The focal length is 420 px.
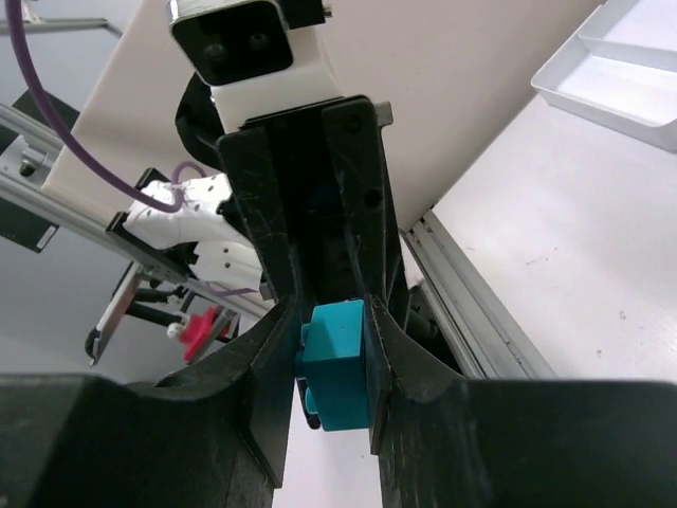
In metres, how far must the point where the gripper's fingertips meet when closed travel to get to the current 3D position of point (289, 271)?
0.034

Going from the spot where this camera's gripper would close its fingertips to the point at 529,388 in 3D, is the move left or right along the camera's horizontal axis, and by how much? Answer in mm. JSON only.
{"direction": "right", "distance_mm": 21}

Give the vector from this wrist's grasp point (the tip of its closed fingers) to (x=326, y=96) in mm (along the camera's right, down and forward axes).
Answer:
(-4, -87, 32)

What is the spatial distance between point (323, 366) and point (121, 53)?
0.656 m

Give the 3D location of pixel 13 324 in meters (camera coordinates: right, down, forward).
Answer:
(-1.874, 0.411, 2.297)

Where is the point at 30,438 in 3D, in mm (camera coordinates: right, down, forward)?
(-24, 14, 31)

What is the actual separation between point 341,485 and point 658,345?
422 millimetres

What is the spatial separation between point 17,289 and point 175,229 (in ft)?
7.973

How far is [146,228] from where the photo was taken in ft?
1.441

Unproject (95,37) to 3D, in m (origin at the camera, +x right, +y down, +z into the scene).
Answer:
(-1.090, -0.922, 1.772)

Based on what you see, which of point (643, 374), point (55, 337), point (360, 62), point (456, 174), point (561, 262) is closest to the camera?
point (643, 374)

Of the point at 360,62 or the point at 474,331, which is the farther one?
the point at 360,62

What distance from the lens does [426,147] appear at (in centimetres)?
74.2

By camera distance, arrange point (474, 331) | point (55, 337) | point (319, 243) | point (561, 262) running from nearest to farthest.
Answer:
point (319, 243)
point (561, 262)
point (474, 331)
point (55, 337)

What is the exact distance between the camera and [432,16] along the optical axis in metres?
0.645

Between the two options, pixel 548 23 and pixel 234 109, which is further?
pixel 548 23

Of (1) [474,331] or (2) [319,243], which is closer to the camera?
(2) [319,243]

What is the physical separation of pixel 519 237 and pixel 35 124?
889mm

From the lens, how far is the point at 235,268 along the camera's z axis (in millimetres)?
502

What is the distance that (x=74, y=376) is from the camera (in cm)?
3.5

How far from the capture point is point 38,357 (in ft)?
7.861

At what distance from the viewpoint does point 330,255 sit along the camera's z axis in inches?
8.20

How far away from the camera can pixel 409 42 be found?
2.164ft

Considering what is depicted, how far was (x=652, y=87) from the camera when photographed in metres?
0.482

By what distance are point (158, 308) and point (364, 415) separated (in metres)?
1.488

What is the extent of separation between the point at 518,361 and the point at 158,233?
1.354 feet

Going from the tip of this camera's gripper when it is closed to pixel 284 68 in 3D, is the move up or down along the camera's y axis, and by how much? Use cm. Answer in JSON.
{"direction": "up", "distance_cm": 9.7}
